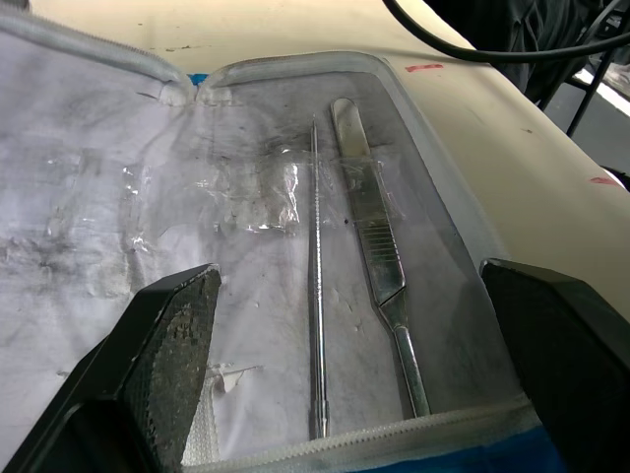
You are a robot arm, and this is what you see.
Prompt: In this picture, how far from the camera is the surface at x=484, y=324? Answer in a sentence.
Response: From the viewpoint of this photo, the surface at x=484, y=324 is 9.5 cm away.

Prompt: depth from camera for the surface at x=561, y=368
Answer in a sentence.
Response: The surface at x=561, y=368 sits 6.8 cm from the camera.

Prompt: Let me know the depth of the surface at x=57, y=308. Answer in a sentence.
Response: Measured from the camera, the surface at x=57, y=308 is 9.6 cm away.

